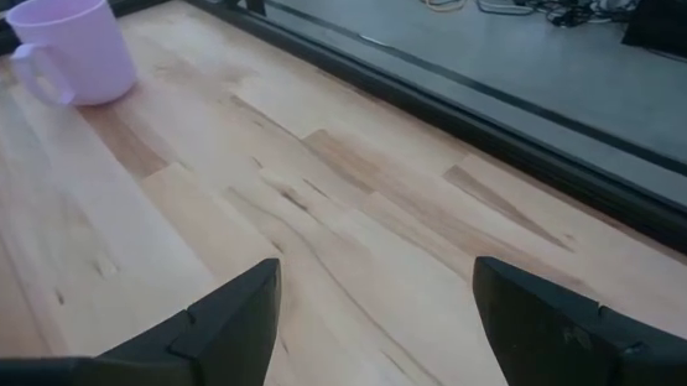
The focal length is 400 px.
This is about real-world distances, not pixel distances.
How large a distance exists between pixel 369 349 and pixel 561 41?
102.11 inches

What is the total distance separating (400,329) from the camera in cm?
23.0

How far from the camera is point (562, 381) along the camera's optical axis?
71mm

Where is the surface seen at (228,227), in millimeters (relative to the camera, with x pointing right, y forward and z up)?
(-84, 292, -25)

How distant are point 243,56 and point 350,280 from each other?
340mm

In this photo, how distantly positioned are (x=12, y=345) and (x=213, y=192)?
0.157 m

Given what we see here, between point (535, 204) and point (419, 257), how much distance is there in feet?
0.328

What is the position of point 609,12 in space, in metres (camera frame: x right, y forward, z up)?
(1.603, 2.437, 1.084)

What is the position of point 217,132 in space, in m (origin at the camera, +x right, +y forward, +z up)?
(-0.118, 0.375, 0.056)

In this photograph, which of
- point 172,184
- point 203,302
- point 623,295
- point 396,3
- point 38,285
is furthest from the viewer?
point 396,3

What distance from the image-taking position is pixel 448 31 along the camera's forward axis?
2.451 m

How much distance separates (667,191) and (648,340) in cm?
177.4

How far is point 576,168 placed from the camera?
297mm

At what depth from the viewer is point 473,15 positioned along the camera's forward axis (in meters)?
2.598

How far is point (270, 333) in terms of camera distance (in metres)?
0.093

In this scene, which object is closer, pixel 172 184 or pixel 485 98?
pixel 172 184

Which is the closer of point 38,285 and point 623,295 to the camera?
point 623,295

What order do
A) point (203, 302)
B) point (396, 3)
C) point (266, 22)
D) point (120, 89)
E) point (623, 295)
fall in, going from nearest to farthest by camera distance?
point (203, 302) → point (623, 295) → point (120, 89) → point (266, 22) → point (396, 3)

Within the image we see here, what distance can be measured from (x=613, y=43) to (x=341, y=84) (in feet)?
8.079

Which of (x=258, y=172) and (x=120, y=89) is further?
(x=120, y=89)

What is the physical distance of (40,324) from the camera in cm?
24.2

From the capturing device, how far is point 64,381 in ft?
0.114

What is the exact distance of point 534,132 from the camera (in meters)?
1.727
